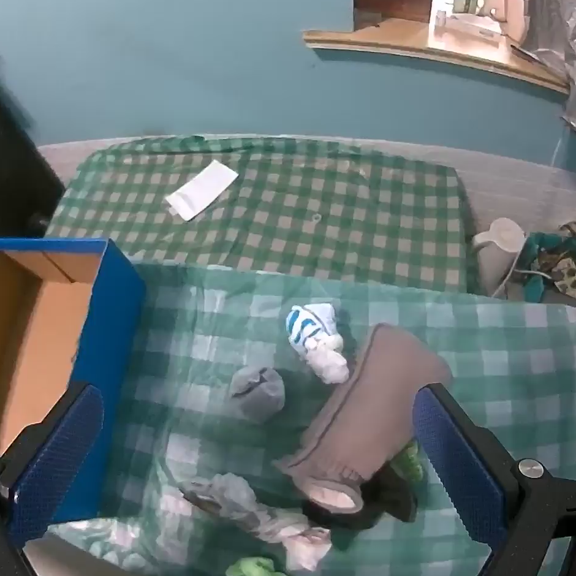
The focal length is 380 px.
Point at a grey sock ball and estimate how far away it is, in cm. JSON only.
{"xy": [257, 390], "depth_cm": 35.9}
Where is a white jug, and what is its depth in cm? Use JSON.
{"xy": [502, 240], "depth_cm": 91.4}
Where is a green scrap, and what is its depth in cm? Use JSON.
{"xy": [259, 570], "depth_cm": 28.7}
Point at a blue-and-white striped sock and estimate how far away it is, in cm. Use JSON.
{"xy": [313, 328], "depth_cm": 37.8}
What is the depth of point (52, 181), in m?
1.301
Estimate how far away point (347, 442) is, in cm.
30.0
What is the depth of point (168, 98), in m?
0.929
